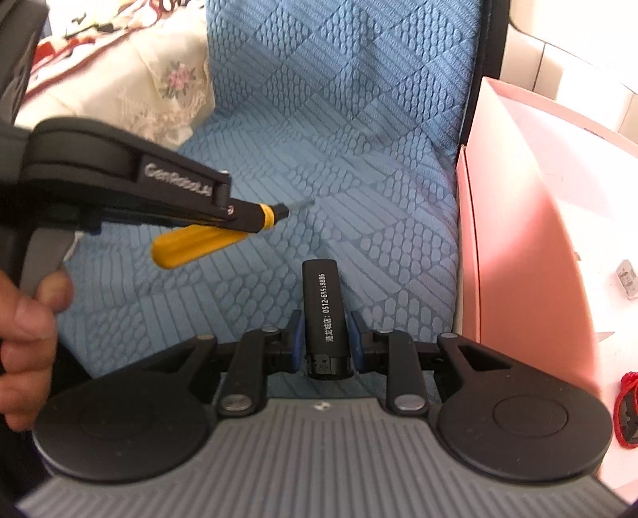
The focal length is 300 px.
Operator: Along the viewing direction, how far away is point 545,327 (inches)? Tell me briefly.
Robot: Around 3.4 in.
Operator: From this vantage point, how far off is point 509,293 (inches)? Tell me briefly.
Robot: About 5.0 in.
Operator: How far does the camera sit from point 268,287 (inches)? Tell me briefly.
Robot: The depth is 8.4 in.
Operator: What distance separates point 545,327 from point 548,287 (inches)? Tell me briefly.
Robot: Somewhere around 0.6 in.
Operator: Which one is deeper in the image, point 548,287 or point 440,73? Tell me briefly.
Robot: Point 440,73 is deeper.
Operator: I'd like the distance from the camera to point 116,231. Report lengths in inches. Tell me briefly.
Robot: Point 116,231 sits about 9.6 in away.
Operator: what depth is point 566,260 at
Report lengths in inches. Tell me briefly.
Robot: 3.1 in from the camera.
